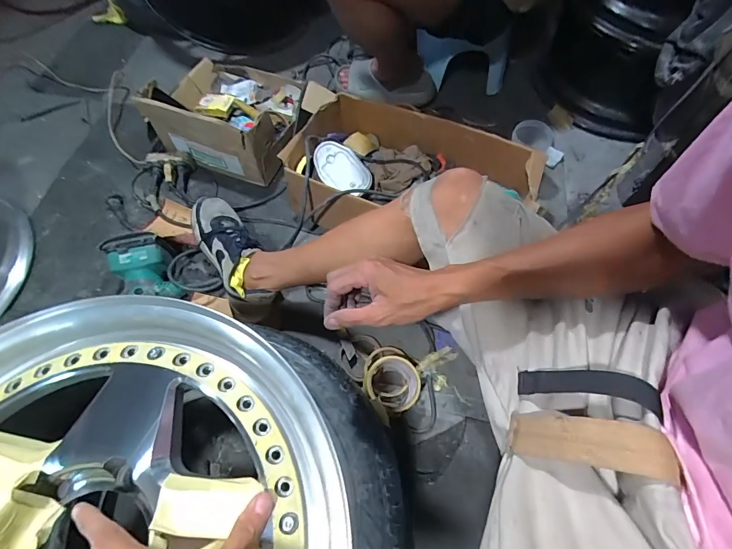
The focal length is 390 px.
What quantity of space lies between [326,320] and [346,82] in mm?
836

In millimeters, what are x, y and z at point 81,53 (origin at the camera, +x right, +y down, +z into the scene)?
(-838, -652, 1159)

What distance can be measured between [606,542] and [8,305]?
1038 millimetres

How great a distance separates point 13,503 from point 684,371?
581 millimetres

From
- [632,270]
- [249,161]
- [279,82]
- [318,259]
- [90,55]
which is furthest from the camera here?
[90,55]

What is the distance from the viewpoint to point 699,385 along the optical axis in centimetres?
26.4

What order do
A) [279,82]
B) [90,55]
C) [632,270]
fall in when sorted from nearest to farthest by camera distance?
[632,270] → [279,82] → [90,55]

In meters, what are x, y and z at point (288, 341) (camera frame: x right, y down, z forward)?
(-0.120, 0.104, 0.611)

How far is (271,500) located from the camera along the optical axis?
0.338 metres

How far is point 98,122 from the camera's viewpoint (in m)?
1.047

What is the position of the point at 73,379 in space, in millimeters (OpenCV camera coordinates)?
(-298, 107, 400)

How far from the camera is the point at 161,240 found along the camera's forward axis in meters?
0.779

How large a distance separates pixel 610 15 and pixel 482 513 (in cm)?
99.7

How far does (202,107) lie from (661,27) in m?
1.057

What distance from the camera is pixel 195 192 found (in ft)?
3.028

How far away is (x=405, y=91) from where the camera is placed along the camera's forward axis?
1015mm

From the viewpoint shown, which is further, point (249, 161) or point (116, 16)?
point (116, 16)

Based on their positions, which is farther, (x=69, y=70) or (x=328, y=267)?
(x=69, y=70)

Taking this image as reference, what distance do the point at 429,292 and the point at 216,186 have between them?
2.329ft

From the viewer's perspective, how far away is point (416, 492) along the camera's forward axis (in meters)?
0.621

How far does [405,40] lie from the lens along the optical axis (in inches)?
31.10

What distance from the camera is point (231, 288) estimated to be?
71.0 cm

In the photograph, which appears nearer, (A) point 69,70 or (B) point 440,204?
(B) point 440,204
